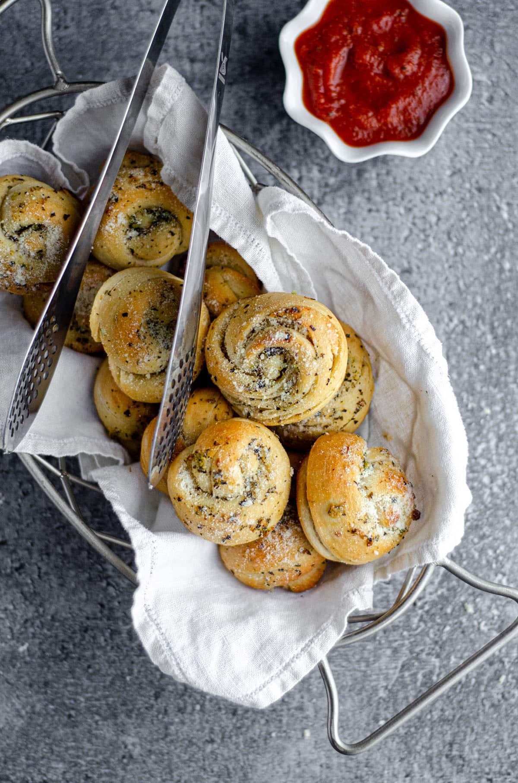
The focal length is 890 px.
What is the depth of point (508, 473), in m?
0.52
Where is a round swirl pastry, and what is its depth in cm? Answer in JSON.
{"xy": [277, 356], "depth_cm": 39.4}
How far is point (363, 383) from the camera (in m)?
0.43
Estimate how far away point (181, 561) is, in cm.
43.1
